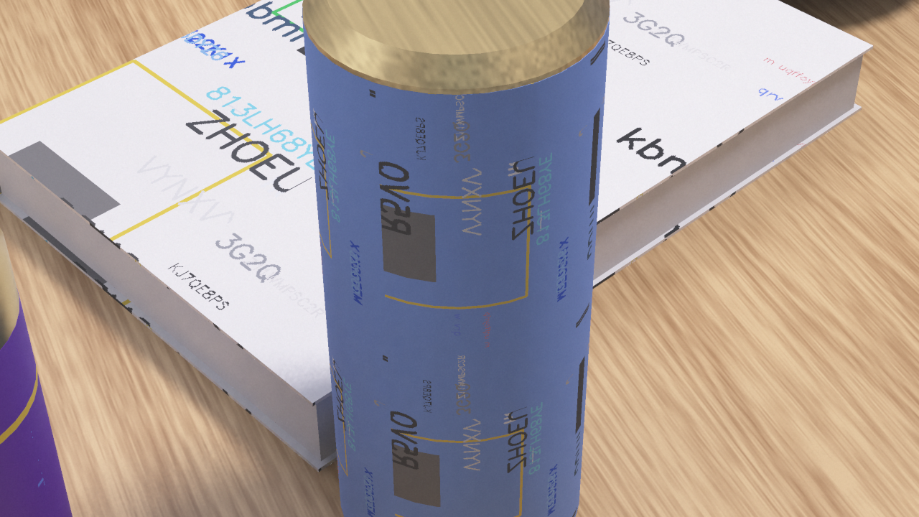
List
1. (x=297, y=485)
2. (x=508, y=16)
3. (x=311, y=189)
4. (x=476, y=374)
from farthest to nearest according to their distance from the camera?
(x=311, y=189)
(x=297, y=485)
(x=476, y=374)
(x=508, y=16)

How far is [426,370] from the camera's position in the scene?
0.991 feet

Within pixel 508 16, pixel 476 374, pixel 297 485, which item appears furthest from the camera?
pixel 297 485

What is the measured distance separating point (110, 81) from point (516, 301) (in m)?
0.202

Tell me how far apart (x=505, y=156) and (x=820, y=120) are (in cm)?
22.1

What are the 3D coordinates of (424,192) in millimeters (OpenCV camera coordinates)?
(-6, -11, 275)

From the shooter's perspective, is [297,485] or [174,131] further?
[174,131]

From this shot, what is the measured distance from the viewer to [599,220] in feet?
1.333

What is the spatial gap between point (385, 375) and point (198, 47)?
0.190 meters

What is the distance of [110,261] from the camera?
41.4 centimetres

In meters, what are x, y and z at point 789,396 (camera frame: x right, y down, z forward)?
(0.079, 0.033, 0.390)

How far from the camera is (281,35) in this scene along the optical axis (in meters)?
0.472

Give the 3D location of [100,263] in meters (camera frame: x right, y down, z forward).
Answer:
(-0.093, 0.001, 0.420)

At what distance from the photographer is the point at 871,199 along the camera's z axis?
1.470 ft

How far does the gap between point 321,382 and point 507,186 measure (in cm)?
10.4

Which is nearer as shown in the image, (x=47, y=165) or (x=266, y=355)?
(x=266, y=355)

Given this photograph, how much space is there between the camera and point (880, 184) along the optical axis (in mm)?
453

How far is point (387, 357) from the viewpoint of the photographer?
304 mm

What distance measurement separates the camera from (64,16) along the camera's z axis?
1.714 ft

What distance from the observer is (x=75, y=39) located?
512mm

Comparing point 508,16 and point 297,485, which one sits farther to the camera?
point 297,485

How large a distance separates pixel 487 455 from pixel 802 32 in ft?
0.684

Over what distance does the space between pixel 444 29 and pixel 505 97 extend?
0.61 inches
